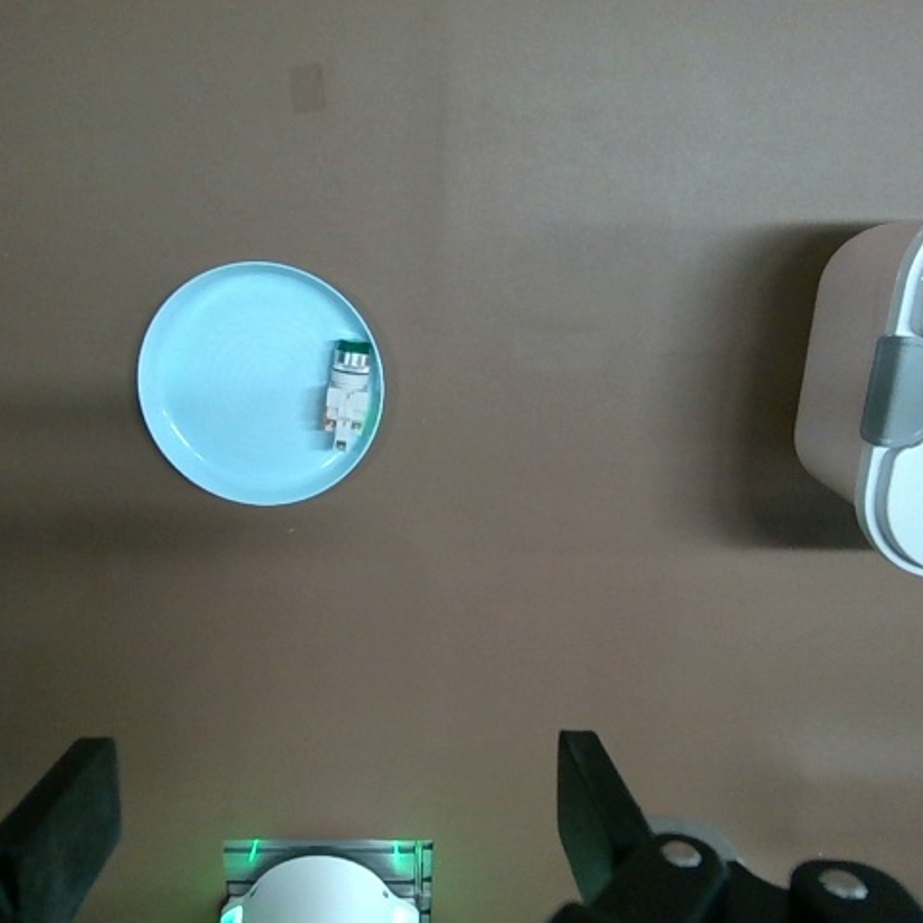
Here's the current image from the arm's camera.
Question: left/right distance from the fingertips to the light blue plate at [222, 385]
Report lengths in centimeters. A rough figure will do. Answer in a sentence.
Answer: Lining my fingers up with the light blue plate at [222, 385] takes a sideways move of 12 cm left.

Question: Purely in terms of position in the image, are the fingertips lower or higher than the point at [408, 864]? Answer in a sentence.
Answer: In the image, the fingertips appear higher than the point at [408, 864].

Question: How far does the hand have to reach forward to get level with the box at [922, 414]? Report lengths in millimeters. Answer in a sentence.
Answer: The forward distance from the fingertips along the tool axis to the box at [922, 414] is 272 mm.

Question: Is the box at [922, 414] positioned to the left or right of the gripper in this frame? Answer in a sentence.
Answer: To grasp the box at [922, 414], the jaws have to slide right.

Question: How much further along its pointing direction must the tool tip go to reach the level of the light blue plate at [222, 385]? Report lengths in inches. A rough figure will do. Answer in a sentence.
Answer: The approach-axis offset between the TCP and the light blue plate at [222, 385] is 17 in.

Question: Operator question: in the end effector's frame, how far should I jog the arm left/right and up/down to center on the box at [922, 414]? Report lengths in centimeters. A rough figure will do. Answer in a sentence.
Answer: The alignment correction needed for the box at [922, 414] in gripper coordinates is 32 cm right and 7 cm up.

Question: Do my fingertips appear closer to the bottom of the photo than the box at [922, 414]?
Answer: Yes.

